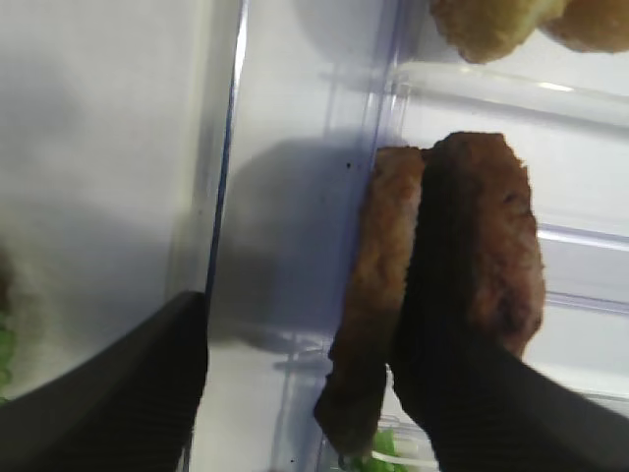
Where along the depth axis is pixel [86, 80], counting from the camera, in inches? Round it. Digits only.
=> 7
I'd like to know which is nearer the camera: pixel [216, 32] or pixel [609, 34].
=> pixel [609, 34]
Tell me if pixel [377, 245] is beyond 3 inches from the camera. Yes or no?
=> yes
Okay, pixel [265, 426] versus pixel [61, 186]: which one's closer to the camera?
=> pixel [61, 186]
What is the depth value of pixel [324, 121], in inches? Round it. Digits only.
=> 8
Could you work out the distance between pixel [609, 34] and pixel [216, 32], in inches? Round it. Digits only.
=> 5
